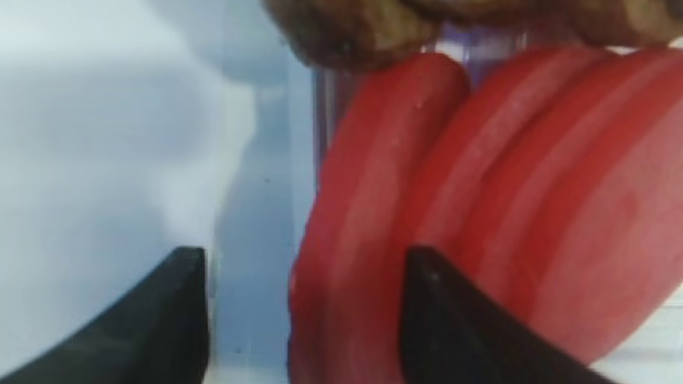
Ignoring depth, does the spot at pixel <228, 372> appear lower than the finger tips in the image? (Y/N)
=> Y.
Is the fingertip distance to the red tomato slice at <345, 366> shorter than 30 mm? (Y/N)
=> Y.
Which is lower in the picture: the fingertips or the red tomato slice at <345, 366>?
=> The red tomato slice at <345, 366>.
